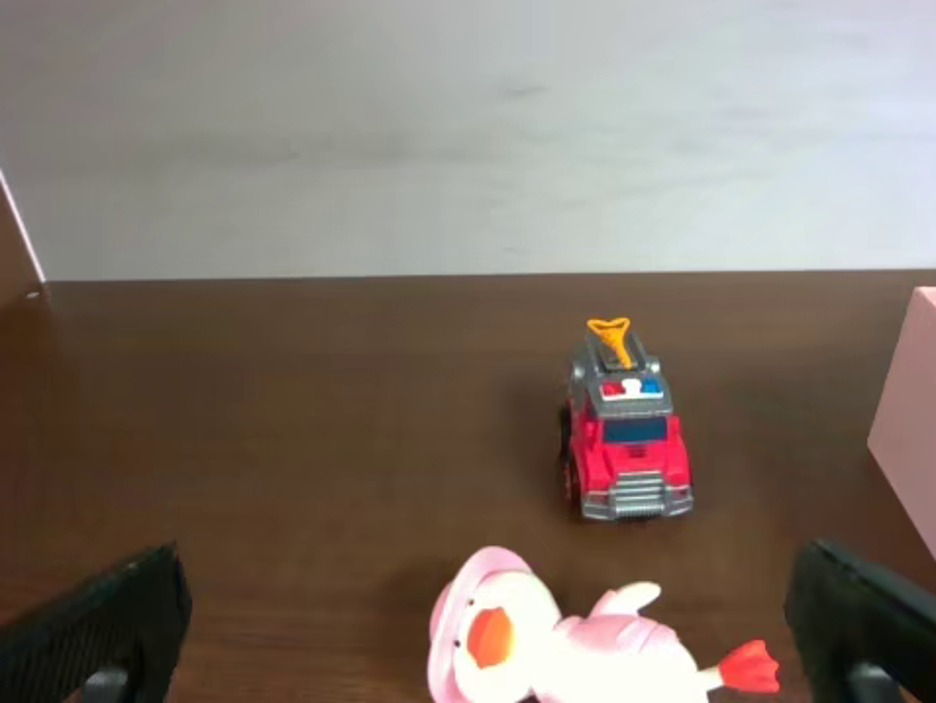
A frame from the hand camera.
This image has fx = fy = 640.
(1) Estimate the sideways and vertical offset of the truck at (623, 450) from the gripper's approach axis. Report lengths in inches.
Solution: It's 3 in to the right and 5 in down.
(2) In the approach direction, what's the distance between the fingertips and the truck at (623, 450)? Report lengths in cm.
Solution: 20 cm from the fingertips.
